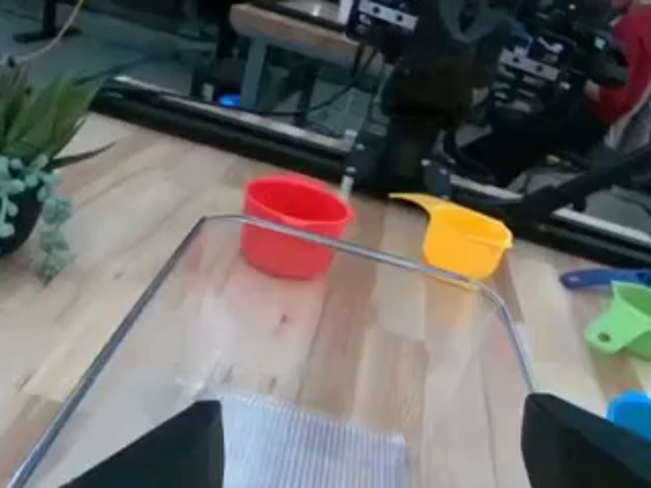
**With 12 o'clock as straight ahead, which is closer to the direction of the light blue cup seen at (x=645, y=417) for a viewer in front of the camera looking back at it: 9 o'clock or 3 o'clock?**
9 o'clock

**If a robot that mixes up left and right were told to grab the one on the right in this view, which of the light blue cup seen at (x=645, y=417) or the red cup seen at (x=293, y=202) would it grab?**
the red cup

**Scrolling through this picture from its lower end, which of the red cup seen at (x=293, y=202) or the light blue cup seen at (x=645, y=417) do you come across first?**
the light blue cup

